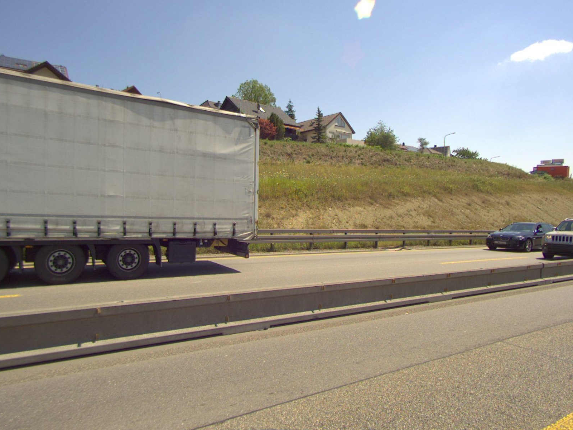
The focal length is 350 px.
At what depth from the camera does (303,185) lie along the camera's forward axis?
23.9m

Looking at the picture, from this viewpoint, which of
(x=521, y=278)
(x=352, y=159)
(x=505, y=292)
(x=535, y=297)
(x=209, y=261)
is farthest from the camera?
(x=352, y=159)

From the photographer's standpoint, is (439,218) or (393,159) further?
(393,159)

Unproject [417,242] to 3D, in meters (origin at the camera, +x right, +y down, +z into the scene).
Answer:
(6.92, 1.42, 19.01)

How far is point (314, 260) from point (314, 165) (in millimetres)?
31556

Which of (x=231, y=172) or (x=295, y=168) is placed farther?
(x=295, y=168)

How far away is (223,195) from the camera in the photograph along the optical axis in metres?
8.85

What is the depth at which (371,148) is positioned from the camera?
51469 millimetres

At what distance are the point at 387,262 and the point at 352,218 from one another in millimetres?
11850

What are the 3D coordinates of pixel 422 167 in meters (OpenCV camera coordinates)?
(19.14, -6.42, 50.58)

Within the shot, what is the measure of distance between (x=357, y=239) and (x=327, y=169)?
21974mm

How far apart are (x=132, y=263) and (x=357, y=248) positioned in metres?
9.53

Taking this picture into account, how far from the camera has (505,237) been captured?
61.2 feet

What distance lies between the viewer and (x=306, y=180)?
82.0 ft

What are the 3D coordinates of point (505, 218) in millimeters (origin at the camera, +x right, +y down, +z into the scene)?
(20375, 286, 33673)

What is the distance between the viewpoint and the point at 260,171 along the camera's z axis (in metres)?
9.42

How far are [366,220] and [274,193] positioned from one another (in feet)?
49.0

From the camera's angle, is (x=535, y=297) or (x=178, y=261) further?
(x=178, y=261)

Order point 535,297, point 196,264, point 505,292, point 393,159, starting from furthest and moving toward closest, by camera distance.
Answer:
point 393,159
point 196,264
point 505,292
point 535,297

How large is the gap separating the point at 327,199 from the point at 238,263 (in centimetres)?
1457

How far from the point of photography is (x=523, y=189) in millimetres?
46408

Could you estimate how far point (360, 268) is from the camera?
10.1 metres

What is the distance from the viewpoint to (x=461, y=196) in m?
35.0
